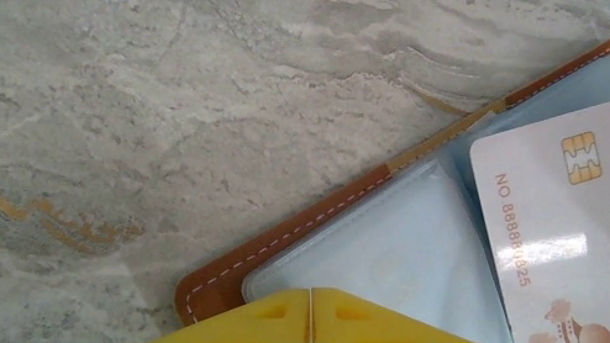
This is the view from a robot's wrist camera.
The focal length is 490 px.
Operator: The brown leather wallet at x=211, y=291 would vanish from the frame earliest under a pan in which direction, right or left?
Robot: right
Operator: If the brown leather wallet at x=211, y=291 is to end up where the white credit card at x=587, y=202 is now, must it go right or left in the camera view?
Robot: right
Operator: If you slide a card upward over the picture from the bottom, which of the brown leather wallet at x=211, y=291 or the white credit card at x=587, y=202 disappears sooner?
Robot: the brown leather wallet
